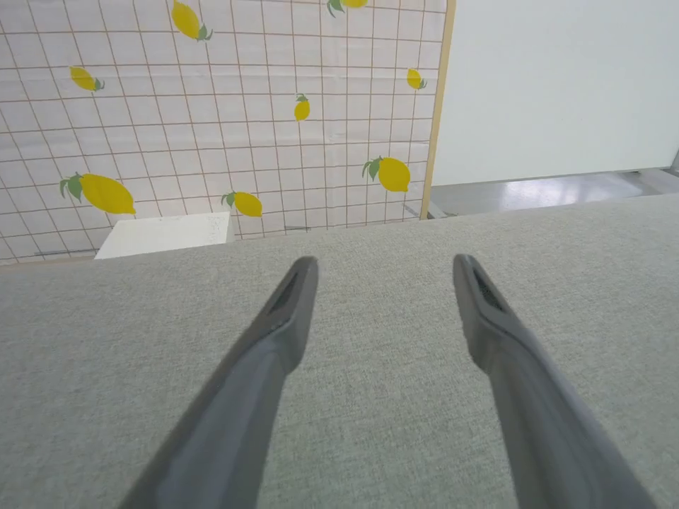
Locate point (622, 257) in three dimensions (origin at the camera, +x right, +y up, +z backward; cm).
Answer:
(22.7, -0.3, -25.8)

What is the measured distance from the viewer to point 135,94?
62.6 centimetres

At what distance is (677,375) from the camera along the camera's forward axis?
0.17m

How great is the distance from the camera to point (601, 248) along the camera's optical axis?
27.0 cm

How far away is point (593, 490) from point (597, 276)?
9.20 inches

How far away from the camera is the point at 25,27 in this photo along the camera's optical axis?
541 millimetres

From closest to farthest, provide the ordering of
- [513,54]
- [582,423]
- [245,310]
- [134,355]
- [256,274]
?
[582,423]
[134,355]
[245,310]
[256,274]
[513,54]

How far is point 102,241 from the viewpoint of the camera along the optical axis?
2.527ft

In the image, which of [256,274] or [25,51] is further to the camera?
[25,51]

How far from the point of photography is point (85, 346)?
20.1 cm

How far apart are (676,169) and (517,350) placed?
1.74 meters

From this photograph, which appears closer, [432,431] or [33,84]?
[432,431]

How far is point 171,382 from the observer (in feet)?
0.58

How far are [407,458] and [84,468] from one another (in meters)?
0.13

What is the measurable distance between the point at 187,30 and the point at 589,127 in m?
1.17

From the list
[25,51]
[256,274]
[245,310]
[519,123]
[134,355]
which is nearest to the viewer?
[134,355]

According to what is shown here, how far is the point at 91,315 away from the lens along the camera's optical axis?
0.732 feet

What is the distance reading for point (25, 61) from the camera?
567mm

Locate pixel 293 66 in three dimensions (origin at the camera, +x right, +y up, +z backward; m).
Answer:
(-0.087, 0.352, -0.648)

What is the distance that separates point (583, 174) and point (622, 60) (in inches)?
14.81

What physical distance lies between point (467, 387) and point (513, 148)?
3.526 ft

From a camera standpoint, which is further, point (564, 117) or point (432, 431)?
point (564, 117)

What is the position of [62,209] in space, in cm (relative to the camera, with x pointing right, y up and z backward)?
(-54.3, 8.9, -71.6)
